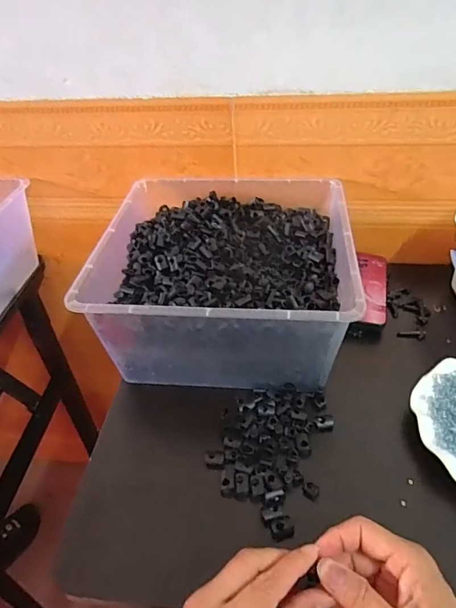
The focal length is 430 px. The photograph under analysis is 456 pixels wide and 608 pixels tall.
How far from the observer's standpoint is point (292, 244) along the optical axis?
1.880 feet

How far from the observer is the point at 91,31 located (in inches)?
22.39

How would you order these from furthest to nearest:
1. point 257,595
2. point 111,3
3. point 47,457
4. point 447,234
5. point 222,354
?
1. point 47,457
2. point 447,234
3. point 111,3
4. point 222,354
5. point 257,595

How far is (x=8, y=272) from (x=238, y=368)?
1.313 feet

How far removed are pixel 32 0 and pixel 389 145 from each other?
19.54 inches

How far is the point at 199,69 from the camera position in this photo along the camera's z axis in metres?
0.567

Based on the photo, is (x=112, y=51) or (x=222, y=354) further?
(x=112, y=51)

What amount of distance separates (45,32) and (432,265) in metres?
0.632

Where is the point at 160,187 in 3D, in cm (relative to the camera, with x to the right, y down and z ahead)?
(-10.0, -17.3, 64.0)

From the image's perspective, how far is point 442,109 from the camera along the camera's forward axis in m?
0.537

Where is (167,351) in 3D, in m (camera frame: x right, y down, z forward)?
(-0.066, 0.052, 0.474)

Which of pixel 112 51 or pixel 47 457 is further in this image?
pixel 47 457

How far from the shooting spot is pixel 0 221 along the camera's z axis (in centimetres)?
62.7

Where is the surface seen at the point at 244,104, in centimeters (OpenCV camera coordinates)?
(2.2, -26.0, 56.3)

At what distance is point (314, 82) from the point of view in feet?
1.789

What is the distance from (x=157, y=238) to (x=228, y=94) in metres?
0.208

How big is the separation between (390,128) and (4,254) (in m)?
0.572

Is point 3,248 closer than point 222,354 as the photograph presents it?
No

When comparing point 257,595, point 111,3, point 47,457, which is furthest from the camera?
point 47,457

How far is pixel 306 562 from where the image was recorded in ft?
0.966

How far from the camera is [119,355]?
1.633ft

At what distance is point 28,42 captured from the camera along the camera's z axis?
0.572m

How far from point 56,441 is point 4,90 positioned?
84.0 cm
